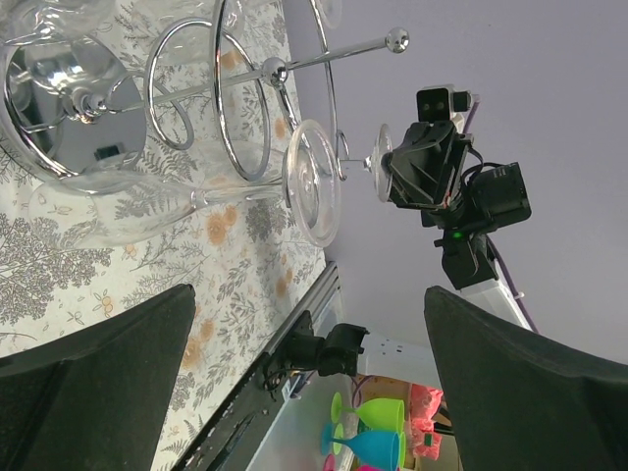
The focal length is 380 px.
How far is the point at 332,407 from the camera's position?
3.131 feet

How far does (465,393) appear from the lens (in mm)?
107

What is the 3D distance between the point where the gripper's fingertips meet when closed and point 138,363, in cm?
6.7

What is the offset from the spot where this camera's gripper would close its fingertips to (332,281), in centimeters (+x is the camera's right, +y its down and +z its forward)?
(4.3, 8.6, 83.0)

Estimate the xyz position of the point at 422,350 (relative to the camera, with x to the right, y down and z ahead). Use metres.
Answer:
(0.184, 0.192, 0.663)

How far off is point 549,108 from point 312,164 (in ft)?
2.29

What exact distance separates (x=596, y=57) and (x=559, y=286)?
0.46 metres

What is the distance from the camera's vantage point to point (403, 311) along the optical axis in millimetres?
995

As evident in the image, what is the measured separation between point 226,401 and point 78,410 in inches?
21.30

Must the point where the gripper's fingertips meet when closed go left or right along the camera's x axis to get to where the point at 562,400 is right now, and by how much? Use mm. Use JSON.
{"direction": "right", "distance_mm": 47}

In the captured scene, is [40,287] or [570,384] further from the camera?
[40,287]

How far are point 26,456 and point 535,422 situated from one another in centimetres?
9.3

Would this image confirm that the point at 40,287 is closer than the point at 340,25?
Yes

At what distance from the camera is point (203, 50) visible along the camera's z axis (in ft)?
1.74

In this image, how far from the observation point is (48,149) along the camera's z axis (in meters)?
0.32

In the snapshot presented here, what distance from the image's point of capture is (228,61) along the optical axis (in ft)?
1.92

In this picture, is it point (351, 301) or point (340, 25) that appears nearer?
point (340, 25)

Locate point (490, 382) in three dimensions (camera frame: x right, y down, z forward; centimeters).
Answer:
(4.2, 3.5, 9.2)

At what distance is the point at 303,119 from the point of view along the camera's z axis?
84.3cm

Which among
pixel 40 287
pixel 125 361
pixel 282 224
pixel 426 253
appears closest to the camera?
pixel 125 361

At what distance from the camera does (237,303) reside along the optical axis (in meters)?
0.60

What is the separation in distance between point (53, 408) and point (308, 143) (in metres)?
0.17

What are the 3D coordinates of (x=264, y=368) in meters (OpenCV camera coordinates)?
(-0.090, 0.220, 0.655)

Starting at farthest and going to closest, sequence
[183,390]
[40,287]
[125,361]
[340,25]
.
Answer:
[340,25], [183,390], [40,287], [125,361]

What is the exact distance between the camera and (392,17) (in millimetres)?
749

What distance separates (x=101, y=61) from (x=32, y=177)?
0.13m

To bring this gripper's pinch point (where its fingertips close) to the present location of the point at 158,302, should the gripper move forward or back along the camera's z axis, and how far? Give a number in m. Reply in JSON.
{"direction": "back", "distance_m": 0.033}
